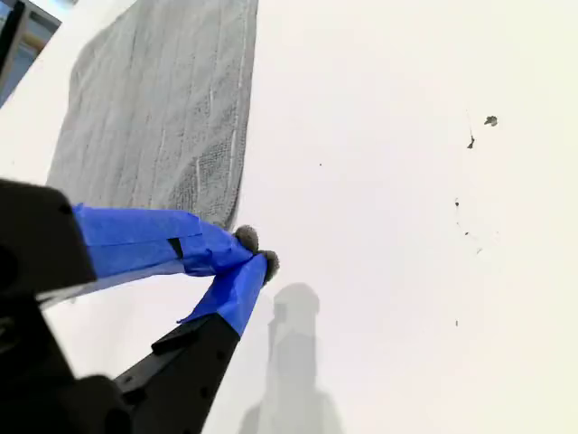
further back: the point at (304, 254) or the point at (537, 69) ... the point at (304, 254)
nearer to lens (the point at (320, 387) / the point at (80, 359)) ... the point at (320, 387)
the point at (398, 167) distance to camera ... 13.8 centimetres
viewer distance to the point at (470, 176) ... 12.1 centimetres
